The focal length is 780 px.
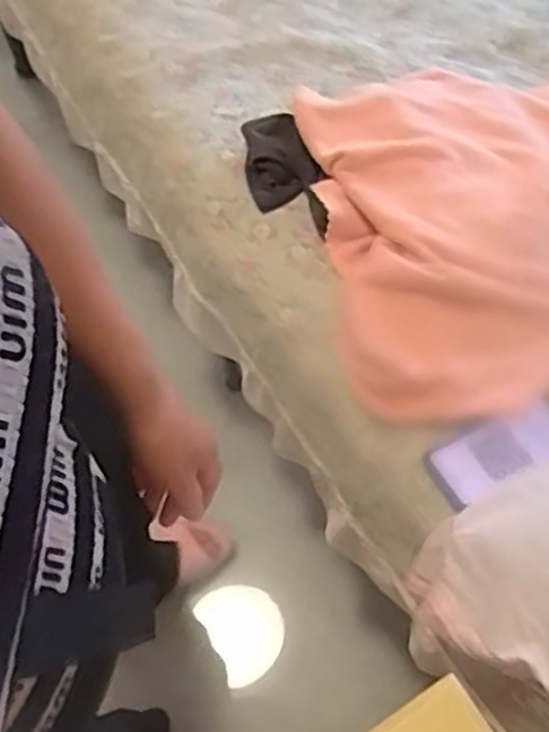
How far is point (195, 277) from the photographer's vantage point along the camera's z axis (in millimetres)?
1074

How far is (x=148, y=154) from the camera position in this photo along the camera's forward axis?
1162mm

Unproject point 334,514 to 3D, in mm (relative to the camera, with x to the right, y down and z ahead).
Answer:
(77, 182, 952)

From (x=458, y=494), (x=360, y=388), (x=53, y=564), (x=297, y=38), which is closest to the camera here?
(x=53, y=564)

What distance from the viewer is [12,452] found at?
284 mm

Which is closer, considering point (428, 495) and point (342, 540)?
point (428, 495)

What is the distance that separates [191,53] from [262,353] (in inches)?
19.46

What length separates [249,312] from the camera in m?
0.987

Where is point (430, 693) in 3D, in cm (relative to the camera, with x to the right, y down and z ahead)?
(13.3, 27.6, 64.4)

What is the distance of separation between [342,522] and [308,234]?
14.10 inches

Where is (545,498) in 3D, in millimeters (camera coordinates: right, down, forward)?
(265, 130, 736)

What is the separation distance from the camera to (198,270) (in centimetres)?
106.4

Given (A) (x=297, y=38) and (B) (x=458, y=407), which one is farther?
(A) (x=297, y=38)

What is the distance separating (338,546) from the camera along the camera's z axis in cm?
96.6

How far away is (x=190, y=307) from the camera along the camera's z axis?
3.715ft

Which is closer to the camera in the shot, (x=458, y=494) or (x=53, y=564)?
(x=53, y=564)

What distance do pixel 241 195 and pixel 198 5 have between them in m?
0.402

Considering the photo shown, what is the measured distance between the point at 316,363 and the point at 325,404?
0.050 meters

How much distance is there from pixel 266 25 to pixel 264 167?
31.6 centimetres

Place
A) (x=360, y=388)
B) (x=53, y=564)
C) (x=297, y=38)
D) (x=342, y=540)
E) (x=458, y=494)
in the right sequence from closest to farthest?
1. (x=53, y=564)
2. (x=458, y=494)
3. (x=360, y=388)
4. (x=342, y=540)
5. (x=297, y=38)

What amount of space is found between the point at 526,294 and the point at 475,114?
0.273m

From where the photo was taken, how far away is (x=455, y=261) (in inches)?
34.31

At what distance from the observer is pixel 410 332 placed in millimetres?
839
